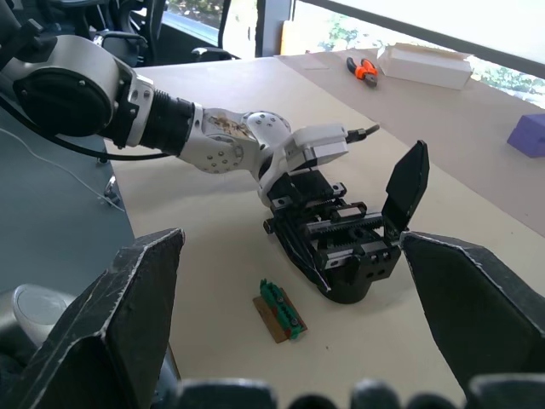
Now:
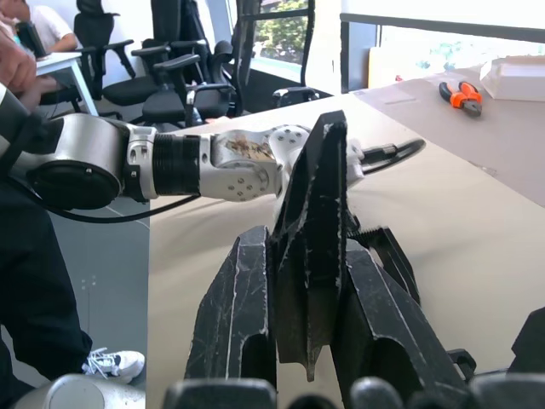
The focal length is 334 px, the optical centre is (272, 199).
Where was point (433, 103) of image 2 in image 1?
[341, 73]
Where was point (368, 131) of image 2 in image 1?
[294, 90]
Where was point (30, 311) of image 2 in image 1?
out of view
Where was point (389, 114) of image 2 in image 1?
[308, 77]
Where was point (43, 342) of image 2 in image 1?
out of view
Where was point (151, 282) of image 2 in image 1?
[125, 190]
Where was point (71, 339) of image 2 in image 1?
out of view
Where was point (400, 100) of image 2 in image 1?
[317, 68]
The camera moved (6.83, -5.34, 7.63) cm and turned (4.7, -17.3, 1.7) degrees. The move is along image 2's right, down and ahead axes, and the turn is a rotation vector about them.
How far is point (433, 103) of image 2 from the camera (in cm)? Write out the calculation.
Same point in image 1: (341, 73)
Lens distortion: small
Corrected for the turn = (341, 73) rotated by (-4.7, 17.3, -1.7) degrees = (449, 87)
Shift in x = 449 - 433 = 16 px
Pixels from centre = 449 - 272 = 177 px
Depth = (focal length × move right - pixels from centre × move ahead) / shift = (334 × 6.83 - 177 × 7.63) / 16 = (2281.22 - 1350.51) / 16 = 930.71 / 16 = 58.2 cm
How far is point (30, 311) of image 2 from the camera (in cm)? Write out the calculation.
Same point in image 1: out of view, so can't triangulate
Estimated depth ≈ 74.1 cm
